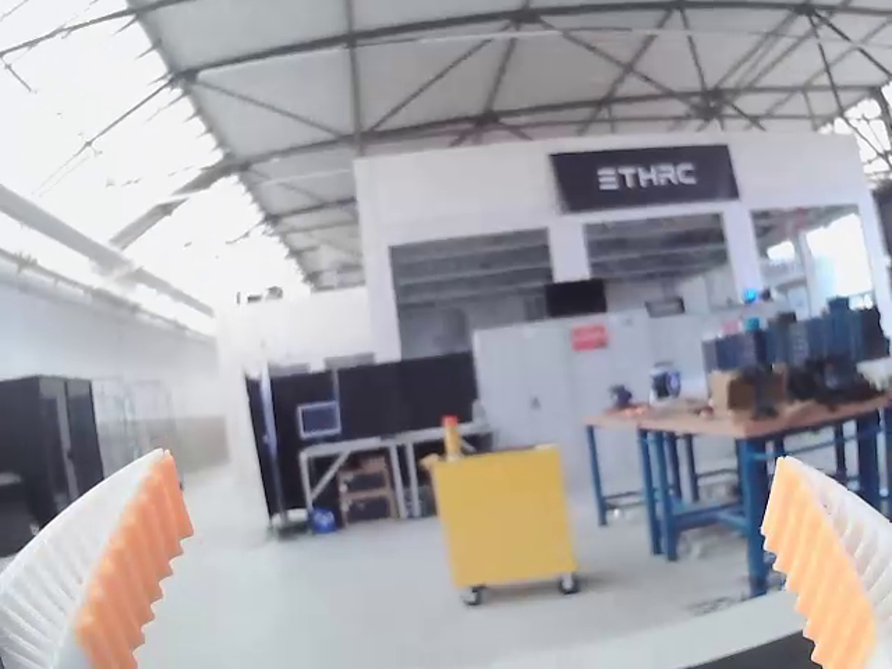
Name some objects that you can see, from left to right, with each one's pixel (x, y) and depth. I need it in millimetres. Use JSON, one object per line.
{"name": "black partition panel", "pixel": [24, 453], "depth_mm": 5578}
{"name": "black cabinet", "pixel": [49, 438], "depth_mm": 5787}
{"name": "black partition panel", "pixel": [87, 462], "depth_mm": 6361}
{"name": "computer monitor", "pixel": [322, 418], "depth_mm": 7321}
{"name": "cardboard box", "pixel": [357, 508], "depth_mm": 7080}
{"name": "yellow tool cart", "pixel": [503, 516], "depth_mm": 4125}
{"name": "black television", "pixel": [562, 298], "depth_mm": 7347}
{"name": "black sign", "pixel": [586, 181], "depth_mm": 7223}
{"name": "red sign", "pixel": [586, 336], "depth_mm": 7184}
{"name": "blue workbench", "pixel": [669, 492], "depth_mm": 4424}
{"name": "black sign", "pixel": [669, 305], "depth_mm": 7248}
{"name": "cardboard box", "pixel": [728, 390], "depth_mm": 3312}

